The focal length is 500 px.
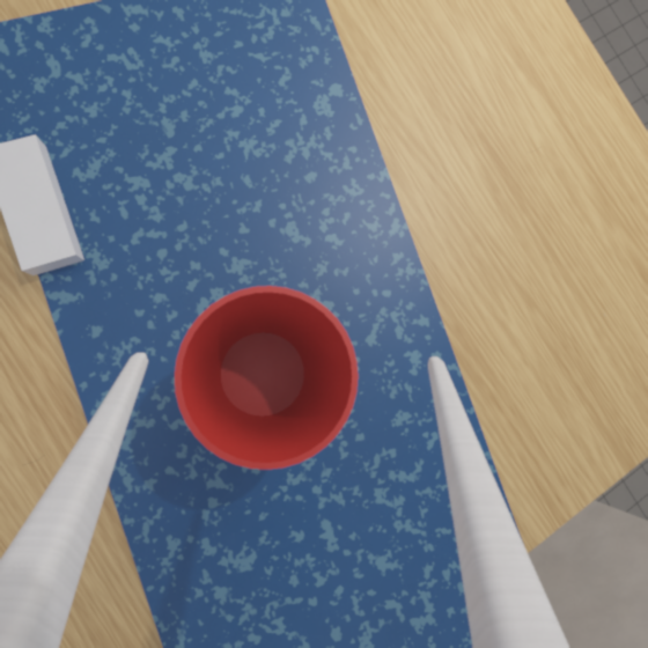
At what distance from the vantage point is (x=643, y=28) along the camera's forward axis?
3.854ft

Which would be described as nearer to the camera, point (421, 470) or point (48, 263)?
point (48, 263)

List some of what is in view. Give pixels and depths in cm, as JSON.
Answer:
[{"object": "cup", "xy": [266, 377], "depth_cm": 33.1}, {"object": "block", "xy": [35, 207], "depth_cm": 30.6}]

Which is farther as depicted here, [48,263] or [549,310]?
[549,310]

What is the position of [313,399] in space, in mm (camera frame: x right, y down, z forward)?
(-7, 45, 297)

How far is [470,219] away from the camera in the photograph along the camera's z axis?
37.0 cm

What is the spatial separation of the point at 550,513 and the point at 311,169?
30.0 centimetres

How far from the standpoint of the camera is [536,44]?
1.285 ft

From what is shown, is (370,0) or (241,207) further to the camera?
(370,0)

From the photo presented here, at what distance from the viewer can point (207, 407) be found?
26.7cm

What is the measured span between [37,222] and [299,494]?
0.239m

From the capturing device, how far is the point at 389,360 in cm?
34.8

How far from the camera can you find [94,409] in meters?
0.317

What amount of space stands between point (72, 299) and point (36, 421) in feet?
0.263

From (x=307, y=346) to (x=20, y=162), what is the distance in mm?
210

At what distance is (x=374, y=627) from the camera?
0.331 m

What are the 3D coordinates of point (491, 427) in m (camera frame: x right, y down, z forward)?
(0.120, 0.075, 0.358)

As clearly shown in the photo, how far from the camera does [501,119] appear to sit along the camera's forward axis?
38.1cm
